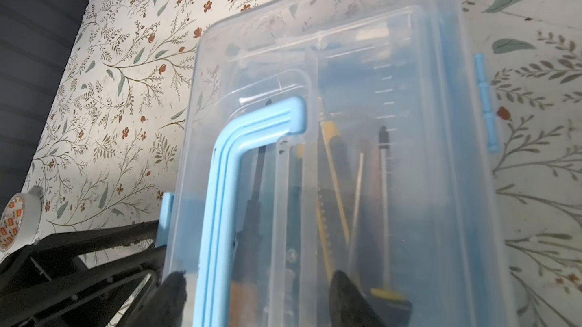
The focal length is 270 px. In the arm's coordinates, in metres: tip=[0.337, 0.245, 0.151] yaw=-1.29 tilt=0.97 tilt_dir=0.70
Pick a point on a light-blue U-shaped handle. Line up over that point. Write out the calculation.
Light-blue U-shaped handle: pixel (219, 189)
Going straight down, the gripper lands at: (350, 266)
Error right in the picture ≈ -0.028 m
Error up in the picture ≈ 0.036 m
Picture right, in the arm's axes = (cos(yaw), sin(yaw)) = (cos(-1.29), sin(-1.29)) = (0.277, -0.961)
Picture up, in the arm's axes = (-sin(yaw), cos(yaw)) = (0.961, 0.277)
Move = error right * picture right + error up * picture up = -0.028 * (0.277, -0.961) + 0.036 * (0.961, 0.277) = (0.027, 0.037) m
Goal = tip + move = (0.337, 0.245) + (0.027, 0.037) = (0.364, 0.282) m
Distance to move = sqrt(0.027^2 + 0.037^2) = 0.046 m
Lined up before moving (within 0.02 m)? 0.046 >= 0.02, so no
